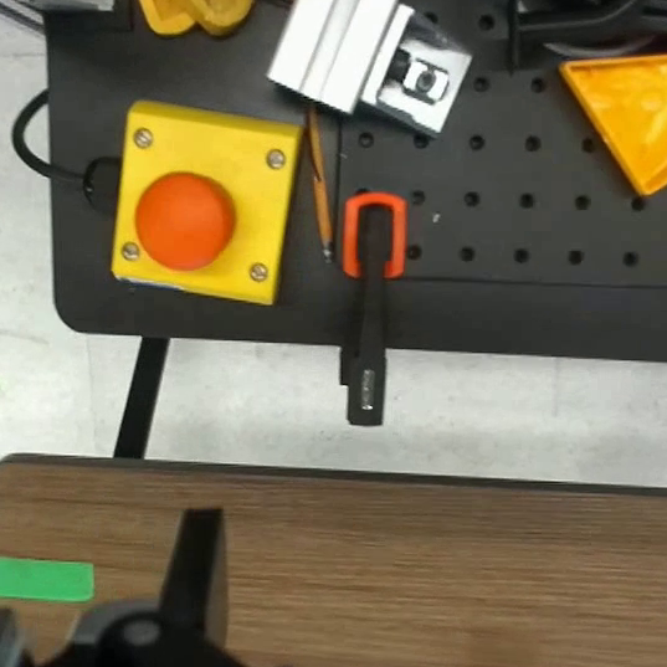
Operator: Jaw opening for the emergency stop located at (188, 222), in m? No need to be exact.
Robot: Something like 0.07 meters.
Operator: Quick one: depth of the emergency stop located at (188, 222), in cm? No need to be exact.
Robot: It's roughly 35 centimeters from the lens.
